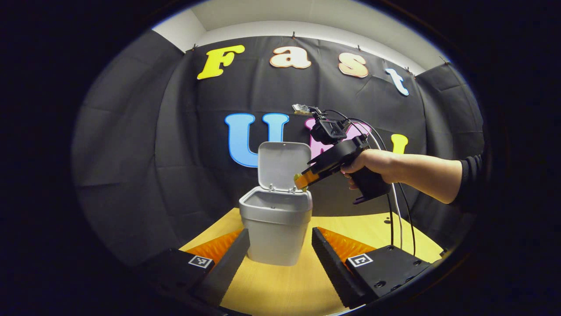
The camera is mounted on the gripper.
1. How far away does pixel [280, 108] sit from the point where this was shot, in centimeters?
66.2cm from the camera.
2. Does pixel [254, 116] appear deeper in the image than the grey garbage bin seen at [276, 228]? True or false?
true
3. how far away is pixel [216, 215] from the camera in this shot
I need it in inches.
Roughly 31.8in from the viewpoint.
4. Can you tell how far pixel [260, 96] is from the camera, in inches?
Around 25.6in.
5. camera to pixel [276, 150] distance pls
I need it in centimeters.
49.2cm.
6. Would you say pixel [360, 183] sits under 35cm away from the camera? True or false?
true
